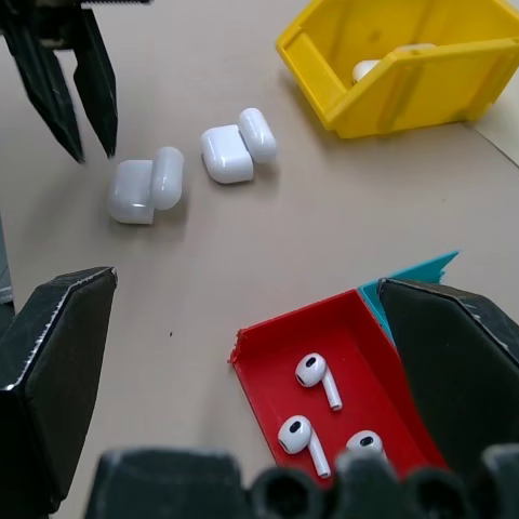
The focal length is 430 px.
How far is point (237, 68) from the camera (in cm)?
40.0
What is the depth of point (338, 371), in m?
0.234
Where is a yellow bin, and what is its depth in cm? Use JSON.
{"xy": [417, 65], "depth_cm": 29.7}
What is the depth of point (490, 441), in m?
0.065
